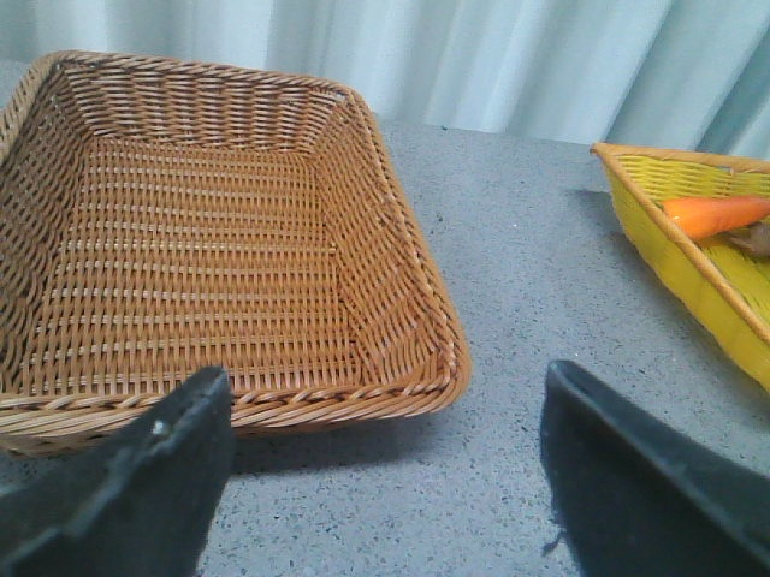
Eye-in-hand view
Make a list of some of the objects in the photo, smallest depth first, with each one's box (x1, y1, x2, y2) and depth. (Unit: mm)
yellow basket: [592, 143, 770, 391], 390 mm
brown wicker basket: [0, 52, 470, 454], 390 mm
orange carrot: [662, 196, 770, 240], 506 mm

